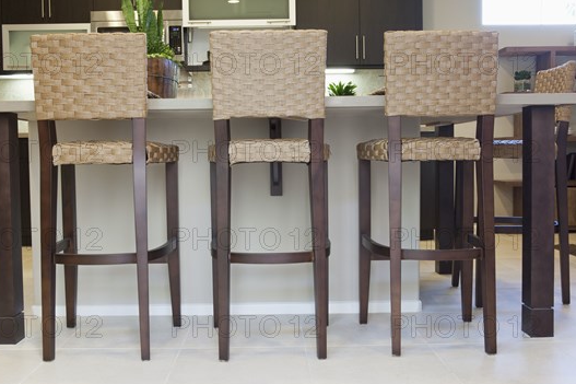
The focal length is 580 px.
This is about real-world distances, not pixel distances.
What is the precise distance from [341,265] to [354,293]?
140 millimetres

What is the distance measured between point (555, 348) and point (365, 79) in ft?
11.3

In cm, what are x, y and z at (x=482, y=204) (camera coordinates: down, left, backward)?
(4, -68, -203)

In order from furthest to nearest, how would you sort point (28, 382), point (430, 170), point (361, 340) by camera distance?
point (430, 170) > point (361, 340) > point (28, 382)

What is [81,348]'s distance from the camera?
2089 mm

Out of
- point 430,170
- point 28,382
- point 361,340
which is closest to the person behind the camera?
point 28,382

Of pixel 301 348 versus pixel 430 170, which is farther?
pixel 430 170

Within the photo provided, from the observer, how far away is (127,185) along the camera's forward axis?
2.46 metres

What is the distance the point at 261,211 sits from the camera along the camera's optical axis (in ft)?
8.13

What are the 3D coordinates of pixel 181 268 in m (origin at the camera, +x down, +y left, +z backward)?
(0.33, 0.46, -2.49)

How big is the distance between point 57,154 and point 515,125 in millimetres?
4237

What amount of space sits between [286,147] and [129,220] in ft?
2.98

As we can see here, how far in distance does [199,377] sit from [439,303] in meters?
1.31

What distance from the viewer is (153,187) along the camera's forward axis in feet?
8.08

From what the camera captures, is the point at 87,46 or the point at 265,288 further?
the point at 265,288

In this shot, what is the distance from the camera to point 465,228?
93.7 inches

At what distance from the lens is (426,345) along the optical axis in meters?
2.10

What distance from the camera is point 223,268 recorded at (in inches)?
78.0

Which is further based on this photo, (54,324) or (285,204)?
(285,204)

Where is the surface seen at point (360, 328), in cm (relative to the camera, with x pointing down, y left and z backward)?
(54, -28, -230)

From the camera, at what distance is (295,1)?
15.3 ft

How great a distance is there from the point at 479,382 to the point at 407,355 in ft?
1.00

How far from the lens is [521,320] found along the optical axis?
2306mm
